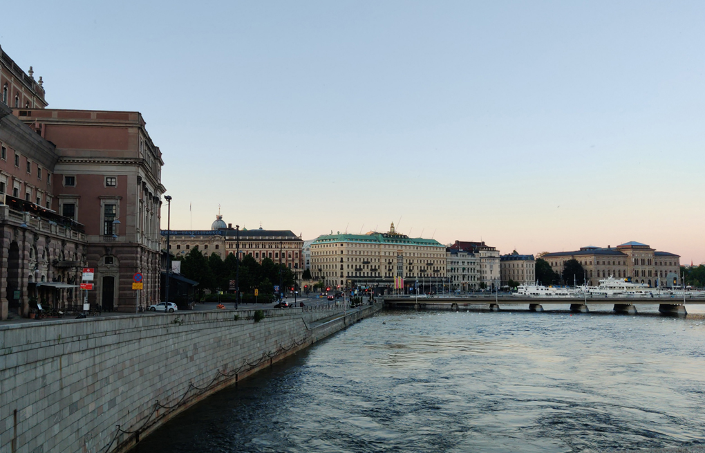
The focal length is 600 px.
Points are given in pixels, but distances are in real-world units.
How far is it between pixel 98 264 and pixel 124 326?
1611 inches

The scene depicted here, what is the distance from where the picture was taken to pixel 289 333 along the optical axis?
58.8 m

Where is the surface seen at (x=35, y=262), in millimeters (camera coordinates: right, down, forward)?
(-25278, 2867, 47719)

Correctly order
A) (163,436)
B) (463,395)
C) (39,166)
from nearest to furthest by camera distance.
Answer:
(163,436) < (463,395) < (39,166)

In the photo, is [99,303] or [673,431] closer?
[673,431]

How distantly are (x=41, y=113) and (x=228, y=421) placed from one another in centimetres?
4551

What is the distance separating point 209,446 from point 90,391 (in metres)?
7.78

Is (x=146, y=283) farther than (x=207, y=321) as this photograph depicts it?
Yes

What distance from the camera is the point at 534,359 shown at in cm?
5809

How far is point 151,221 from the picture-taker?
3041 inches

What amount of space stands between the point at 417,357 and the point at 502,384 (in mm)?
16527

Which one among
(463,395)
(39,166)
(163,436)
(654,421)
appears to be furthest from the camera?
(39,166)

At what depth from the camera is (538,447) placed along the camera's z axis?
28.5 m

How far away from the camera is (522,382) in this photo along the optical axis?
45.3 metres

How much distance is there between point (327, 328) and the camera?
258 ft

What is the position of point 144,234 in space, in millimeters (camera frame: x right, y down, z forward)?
(-24129, 883, 69500)

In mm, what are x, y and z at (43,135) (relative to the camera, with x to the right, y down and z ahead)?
(-31797, -9308, 61500)

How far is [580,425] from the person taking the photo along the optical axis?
32.2 meters

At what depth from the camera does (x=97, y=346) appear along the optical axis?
22.4 metres

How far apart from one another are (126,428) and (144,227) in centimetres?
4821

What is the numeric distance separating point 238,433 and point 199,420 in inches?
109

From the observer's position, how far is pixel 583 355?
60.5m

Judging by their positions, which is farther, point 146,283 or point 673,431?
point 146,283
